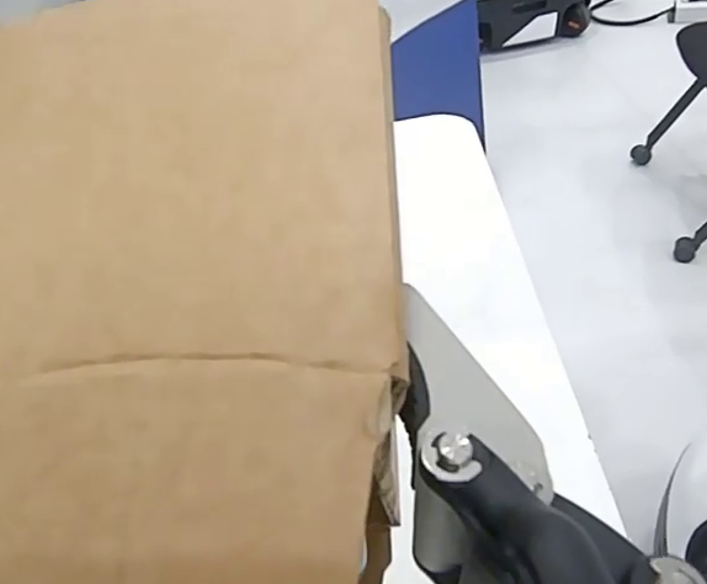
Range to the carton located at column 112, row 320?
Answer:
7.4 cm.
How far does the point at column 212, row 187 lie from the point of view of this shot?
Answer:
8.5 cm.
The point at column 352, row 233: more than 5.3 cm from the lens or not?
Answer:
Yes.
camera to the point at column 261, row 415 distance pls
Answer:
6.7 cm.
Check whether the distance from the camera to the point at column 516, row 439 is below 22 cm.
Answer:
Yes.
